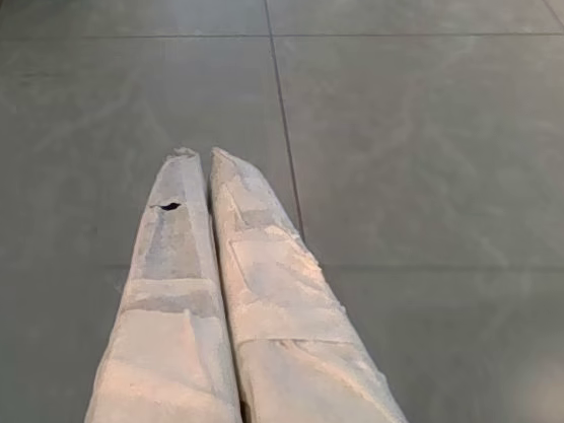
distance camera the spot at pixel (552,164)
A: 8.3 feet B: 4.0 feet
B: 4.0 feet
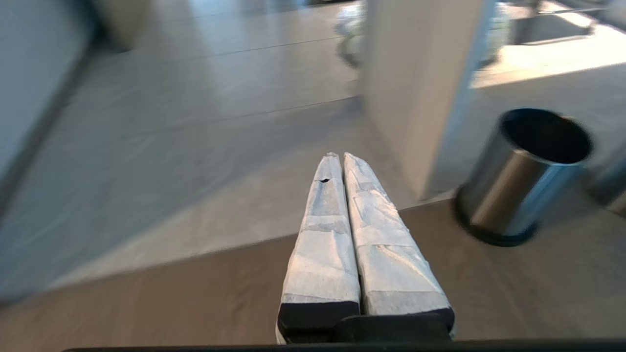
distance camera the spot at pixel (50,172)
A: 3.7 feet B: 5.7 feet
A: 3.7 feet
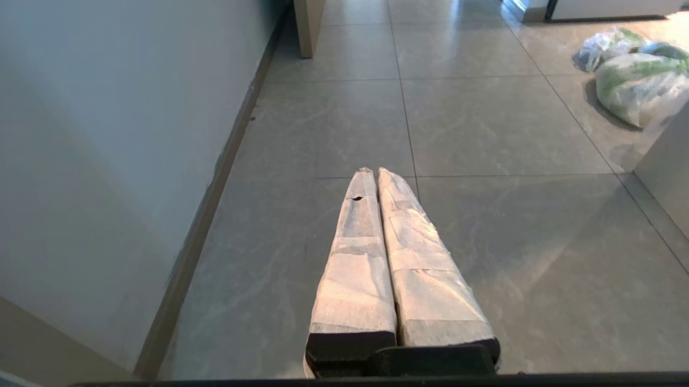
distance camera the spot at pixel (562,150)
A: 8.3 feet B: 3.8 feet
B: 3.8 feet
